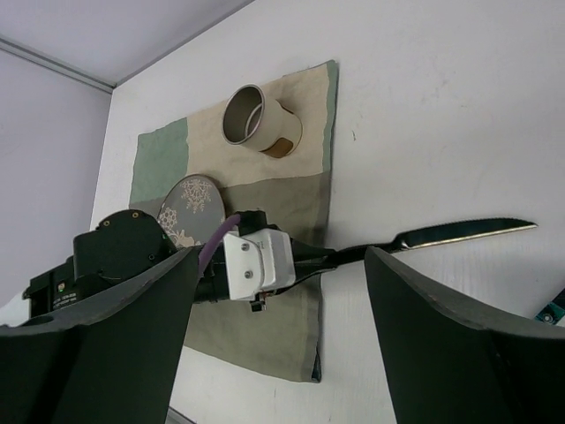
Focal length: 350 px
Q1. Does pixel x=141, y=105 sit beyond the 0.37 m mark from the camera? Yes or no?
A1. yes

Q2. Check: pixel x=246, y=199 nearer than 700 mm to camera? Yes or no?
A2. yes

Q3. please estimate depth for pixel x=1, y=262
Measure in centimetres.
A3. roughly 84.0 cm

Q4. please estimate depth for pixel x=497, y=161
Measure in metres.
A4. roughly 0.308 m

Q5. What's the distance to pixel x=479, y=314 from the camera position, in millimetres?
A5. roughly 78 mm

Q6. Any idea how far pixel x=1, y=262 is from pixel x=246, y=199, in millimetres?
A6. roughly 733 mm

